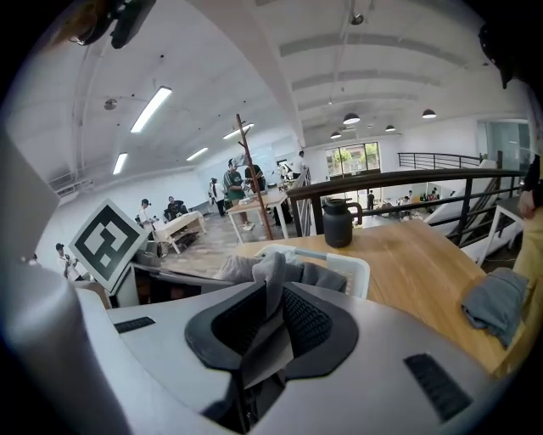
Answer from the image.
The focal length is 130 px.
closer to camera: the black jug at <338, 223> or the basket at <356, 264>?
the basket
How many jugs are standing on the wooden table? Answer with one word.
One
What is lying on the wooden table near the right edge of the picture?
A folded grey cloth
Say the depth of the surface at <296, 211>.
83.9 centimetres
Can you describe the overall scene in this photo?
A gripper is holding grey cloth above a white basket at a wooden table, in a bright, white-walled indoor space. A dark jug and another piece of folded grey cloth are also on the table. Several people stand around tables in the background, and a dark railing runs along the right side.
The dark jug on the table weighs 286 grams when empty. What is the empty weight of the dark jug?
286 grams
